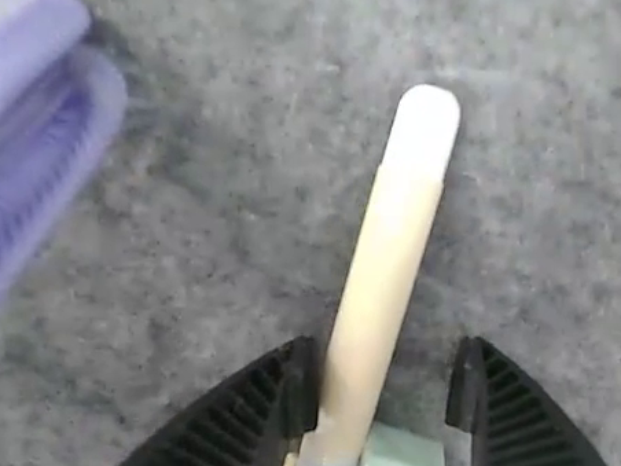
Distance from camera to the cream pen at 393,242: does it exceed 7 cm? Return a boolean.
true
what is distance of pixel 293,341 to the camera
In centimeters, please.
The distance from the camera to pixel 293,341 is 12.4 cm.
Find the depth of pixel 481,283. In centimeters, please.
Seen from the camera, pixel 481,283 lies at a depth of 11.9 cm.
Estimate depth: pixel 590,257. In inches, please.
In camera coordinates, pixel 590,257 has a depth of 4.5 in.
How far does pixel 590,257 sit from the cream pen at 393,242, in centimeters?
The direct distance between the cream pen at 393,242 and pixel 590,257 works out to 3.9 cm.
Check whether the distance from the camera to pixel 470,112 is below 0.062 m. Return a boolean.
false
